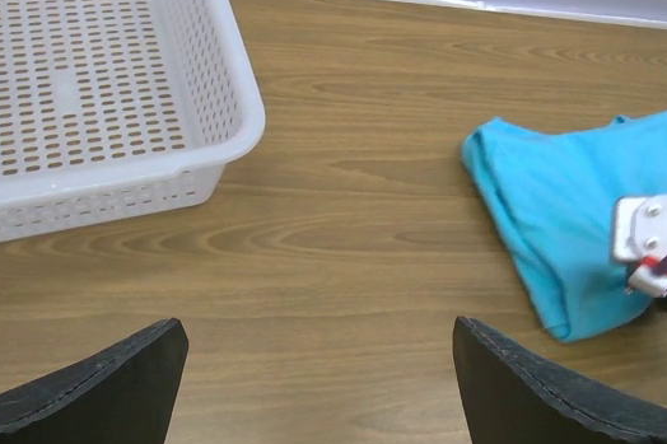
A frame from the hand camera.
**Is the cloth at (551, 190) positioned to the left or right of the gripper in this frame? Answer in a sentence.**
In the photo, the cloth at (551, 190) is found to the right of the gripper.

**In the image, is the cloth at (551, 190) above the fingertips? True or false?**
True.

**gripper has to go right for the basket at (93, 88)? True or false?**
false

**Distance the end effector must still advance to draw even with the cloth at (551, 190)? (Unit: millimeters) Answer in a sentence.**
The axial distance from the jaws to the cloth at (551, 190) is 251 millimeters.

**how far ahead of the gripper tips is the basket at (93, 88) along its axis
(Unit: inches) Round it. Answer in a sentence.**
For the fingertips to be even with the basket at (93, 88), the arm must advance 12 inches.

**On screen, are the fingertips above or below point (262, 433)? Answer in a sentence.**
In the shot, the fingertips are above point (262, 433).

